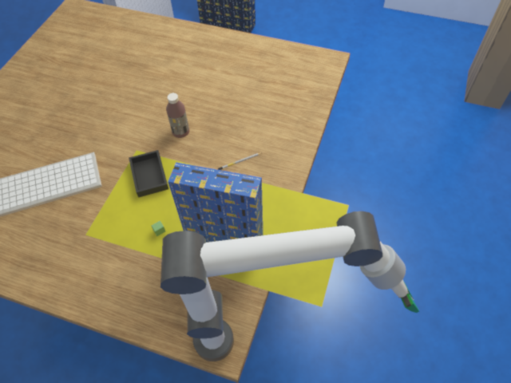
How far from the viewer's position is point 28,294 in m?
1.19

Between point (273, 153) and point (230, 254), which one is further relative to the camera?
point (273, 153)

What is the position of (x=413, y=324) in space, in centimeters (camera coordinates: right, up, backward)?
(60.2, -50.5, -177.7)

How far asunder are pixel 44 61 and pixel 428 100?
181.2 cm

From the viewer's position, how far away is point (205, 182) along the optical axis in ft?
3.35

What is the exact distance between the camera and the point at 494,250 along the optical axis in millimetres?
1940

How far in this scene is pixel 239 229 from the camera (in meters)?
1.13

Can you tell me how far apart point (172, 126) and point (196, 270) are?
31.61 inches

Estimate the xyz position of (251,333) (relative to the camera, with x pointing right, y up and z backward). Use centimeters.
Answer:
(-0.9, -34.2, -112.3)

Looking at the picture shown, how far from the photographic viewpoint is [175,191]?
105.5 centimetres

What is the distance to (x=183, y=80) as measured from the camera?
63.65 inches

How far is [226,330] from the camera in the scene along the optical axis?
3.587 feet

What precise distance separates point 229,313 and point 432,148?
151.0 cm

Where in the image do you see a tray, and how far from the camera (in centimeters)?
(148, 173), 139.3 centimeters

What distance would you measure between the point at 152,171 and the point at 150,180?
0.04 metres

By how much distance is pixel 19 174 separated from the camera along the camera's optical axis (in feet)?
4.56

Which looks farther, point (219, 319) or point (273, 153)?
point (273, 153)

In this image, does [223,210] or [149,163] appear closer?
[223,210]
